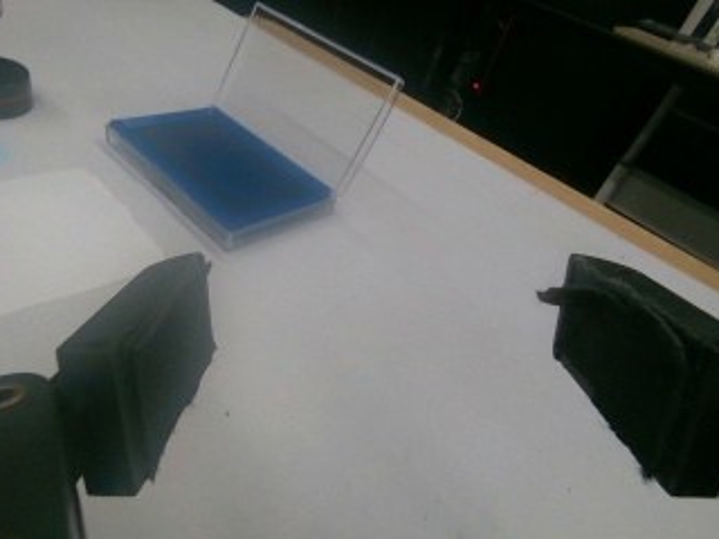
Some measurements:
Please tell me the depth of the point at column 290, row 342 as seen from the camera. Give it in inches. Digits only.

9.3

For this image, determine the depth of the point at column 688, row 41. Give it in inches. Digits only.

46.6

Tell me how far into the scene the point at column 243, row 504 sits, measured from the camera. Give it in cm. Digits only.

17.2

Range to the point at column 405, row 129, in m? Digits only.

0.487

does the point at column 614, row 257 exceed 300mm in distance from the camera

yep

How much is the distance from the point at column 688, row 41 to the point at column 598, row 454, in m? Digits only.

1.323

